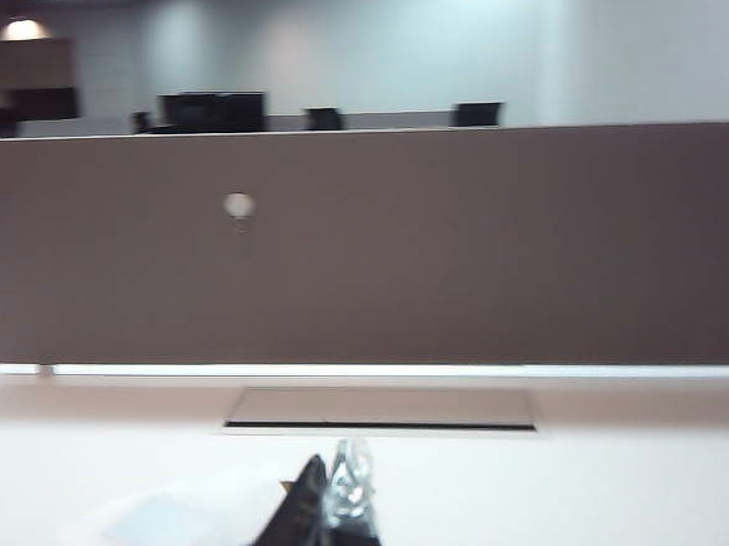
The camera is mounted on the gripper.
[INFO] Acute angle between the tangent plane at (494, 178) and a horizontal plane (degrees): 88
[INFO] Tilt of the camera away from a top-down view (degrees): 74
